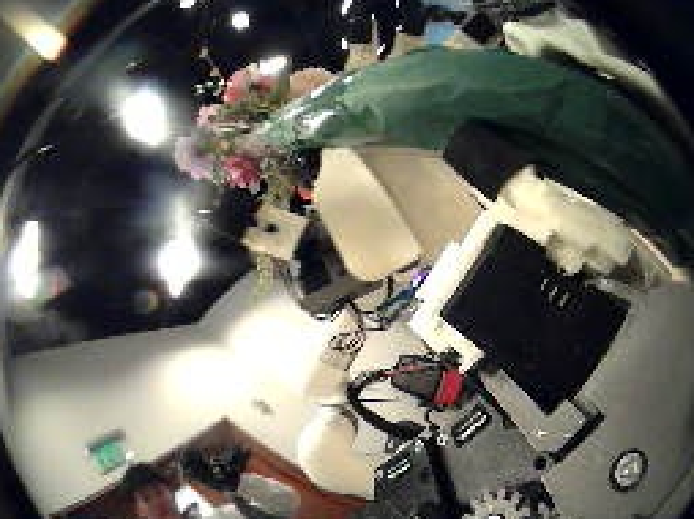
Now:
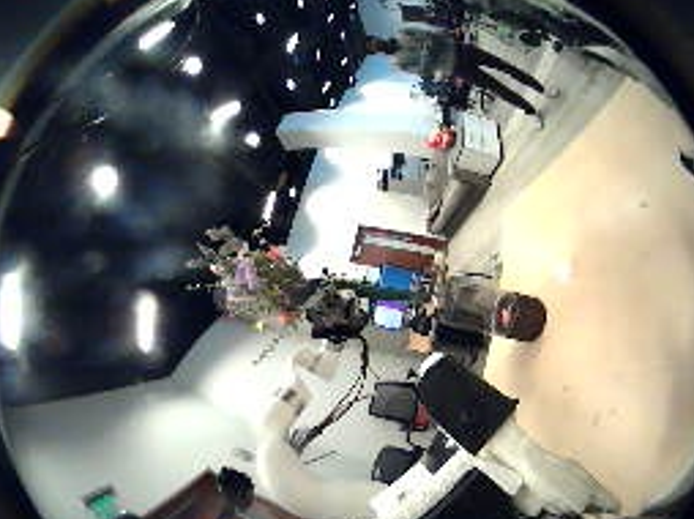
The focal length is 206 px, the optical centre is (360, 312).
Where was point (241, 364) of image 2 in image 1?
[270, 317]
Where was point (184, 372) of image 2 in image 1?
[210, 320]
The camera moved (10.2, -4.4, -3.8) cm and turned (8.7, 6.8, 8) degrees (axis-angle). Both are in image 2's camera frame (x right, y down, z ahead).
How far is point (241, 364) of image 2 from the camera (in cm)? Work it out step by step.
Same point in image 1: (270, 317)
Lens distortion: too large to triangulate
Estimated depth ≈ 229.7 cm
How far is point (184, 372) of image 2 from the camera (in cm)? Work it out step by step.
Same point in image 1: (210, 320)
Lens distortion: too large to triangulate
Estimated depth ≈ 202.4 cm
